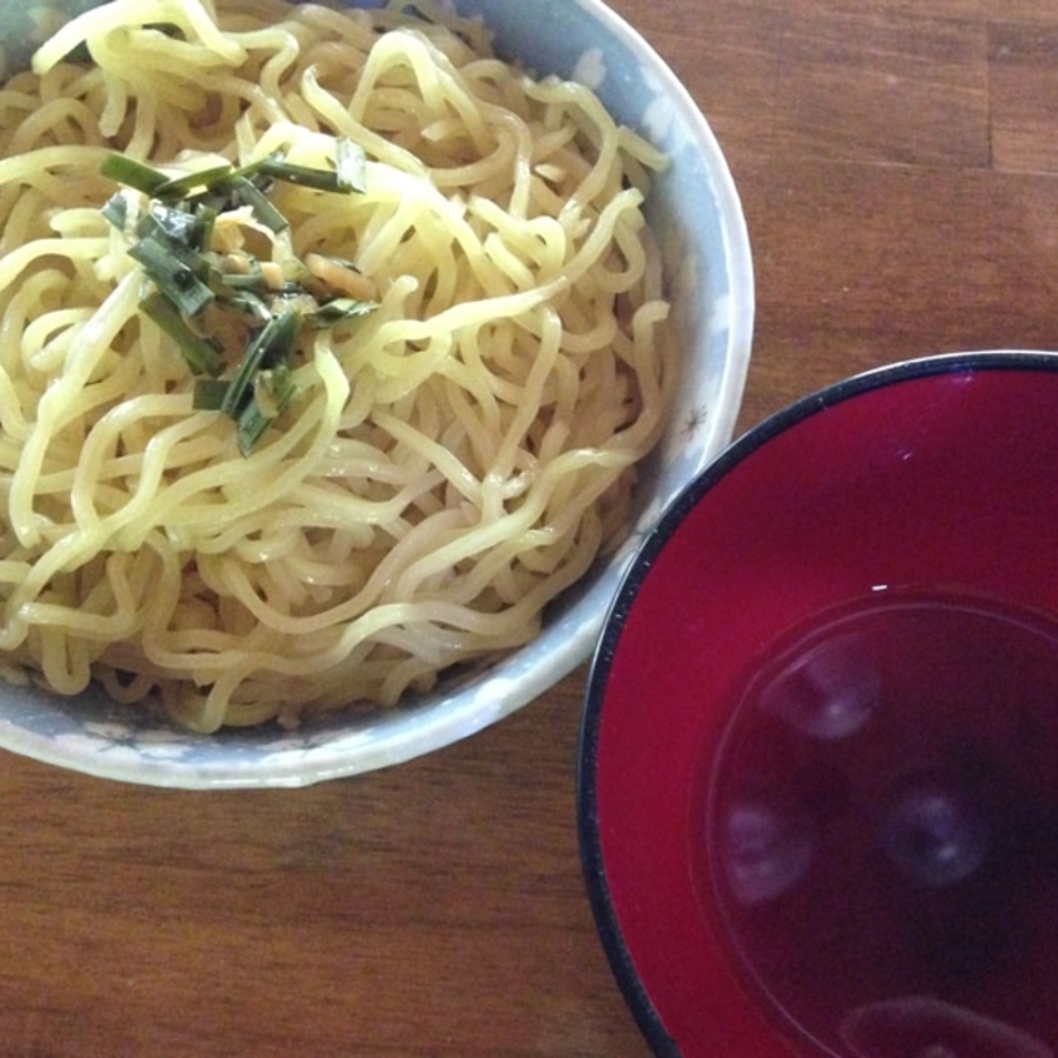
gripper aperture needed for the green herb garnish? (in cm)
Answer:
5.3
